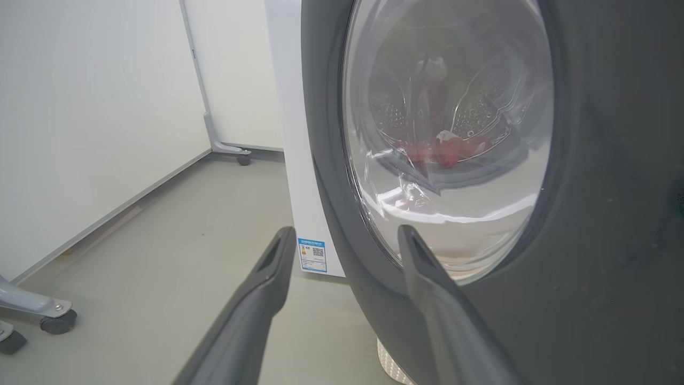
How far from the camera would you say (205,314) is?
1.658 ft

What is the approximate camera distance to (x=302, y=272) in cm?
63.8
